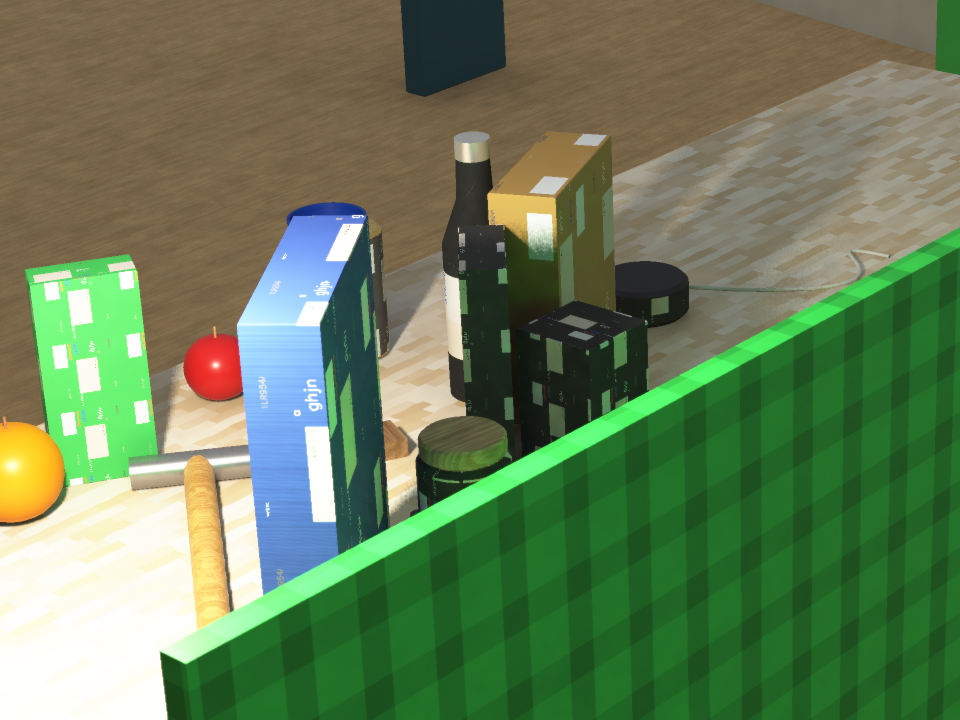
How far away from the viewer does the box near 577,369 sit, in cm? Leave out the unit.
193
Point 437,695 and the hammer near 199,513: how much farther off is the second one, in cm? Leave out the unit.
55
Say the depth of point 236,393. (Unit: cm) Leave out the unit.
214
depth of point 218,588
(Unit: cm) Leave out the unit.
180
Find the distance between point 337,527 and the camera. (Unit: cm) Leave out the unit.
162
